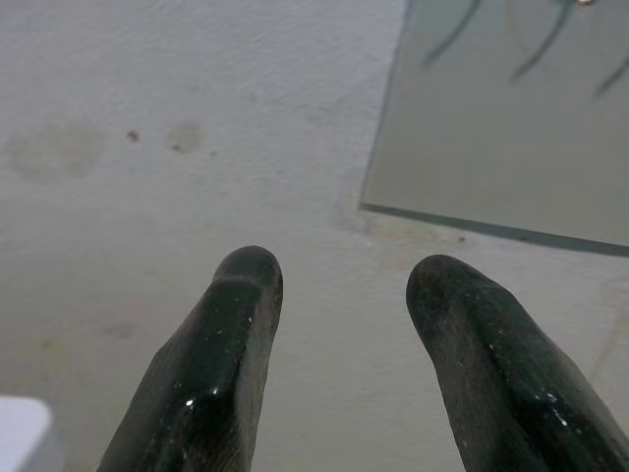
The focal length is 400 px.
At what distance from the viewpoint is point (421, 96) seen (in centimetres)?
30.0

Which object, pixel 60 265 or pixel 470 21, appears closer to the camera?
pixel 470 21

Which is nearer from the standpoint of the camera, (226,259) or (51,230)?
(226,259)

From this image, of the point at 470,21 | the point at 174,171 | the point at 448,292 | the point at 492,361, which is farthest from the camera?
the point at 174,171

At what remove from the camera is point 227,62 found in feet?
0.95

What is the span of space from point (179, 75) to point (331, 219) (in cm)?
15.9

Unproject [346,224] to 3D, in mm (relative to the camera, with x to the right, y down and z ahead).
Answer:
(24, -9, 335)

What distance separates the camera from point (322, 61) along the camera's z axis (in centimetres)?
29.1

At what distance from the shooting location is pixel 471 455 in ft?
0.23

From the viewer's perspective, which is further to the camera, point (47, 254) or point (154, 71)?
point (47, 254)

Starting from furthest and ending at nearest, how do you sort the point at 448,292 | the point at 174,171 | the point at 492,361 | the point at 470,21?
the point at 174,171 > the point at 470,21 > the point at 448,292 > the point at 492,361

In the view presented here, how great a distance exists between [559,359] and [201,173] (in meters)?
0.29

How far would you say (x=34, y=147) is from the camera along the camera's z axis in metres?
0.31

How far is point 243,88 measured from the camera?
0.971 ft

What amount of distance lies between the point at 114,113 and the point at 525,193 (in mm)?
329

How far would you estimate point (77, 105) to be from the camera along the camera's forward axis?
0.971ft

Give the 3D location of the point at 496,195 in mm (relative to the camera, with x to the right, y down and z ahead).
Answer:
(147, -33, 328)

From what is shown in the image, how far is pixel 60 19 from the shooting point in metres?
0.28

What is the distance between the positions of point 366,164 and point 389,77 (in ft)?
0.22

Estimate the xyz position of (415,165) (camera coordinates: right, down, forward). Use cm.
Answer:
(7.7, -5.5, 31.8)

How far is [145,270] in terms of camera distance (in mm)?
348

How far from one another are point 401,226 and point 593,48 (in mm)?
189

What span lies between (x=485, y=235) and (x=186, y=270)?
25.9 centimetres
